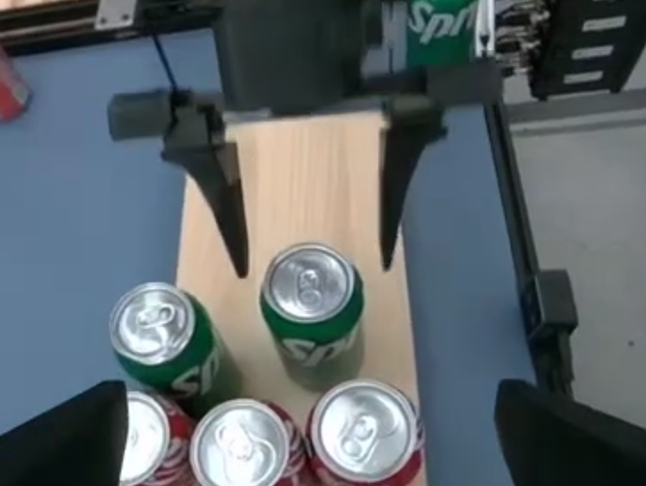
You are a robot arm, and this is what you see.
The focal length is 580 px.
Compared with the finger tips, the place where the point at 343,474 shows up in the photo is lower.
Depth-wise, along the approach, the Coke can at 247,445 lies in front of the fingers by 6.6 inches.
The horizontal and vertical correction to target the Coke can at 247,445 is 0.7 inches left and 4.7 inches down.
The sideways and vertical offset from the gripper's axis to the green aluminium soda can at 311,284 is 0.8 inches right and 1.9 inches down.
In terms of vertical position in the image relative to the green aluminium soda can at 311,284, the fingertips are further down.
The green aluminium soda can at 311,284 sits 9.1 inches from the gripper's fingertips.
